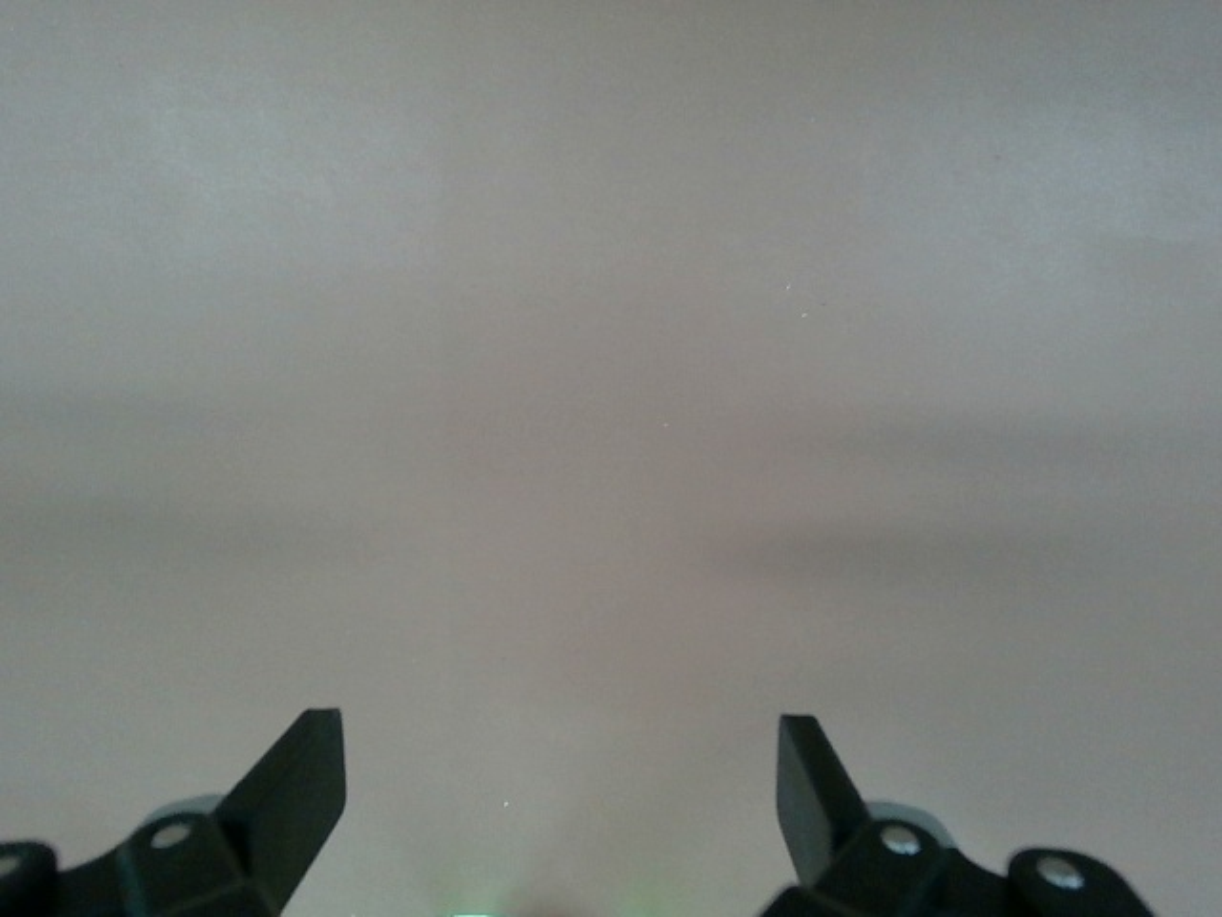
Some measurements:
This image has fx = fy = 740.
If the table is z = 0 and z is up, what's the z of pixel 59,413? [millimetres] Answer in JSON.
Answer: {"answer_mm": 0}
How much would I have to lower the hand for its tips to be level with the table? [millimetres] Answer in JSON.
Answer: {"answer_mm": 398}
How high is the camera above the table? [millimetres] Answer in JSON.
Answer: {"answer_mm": 542}
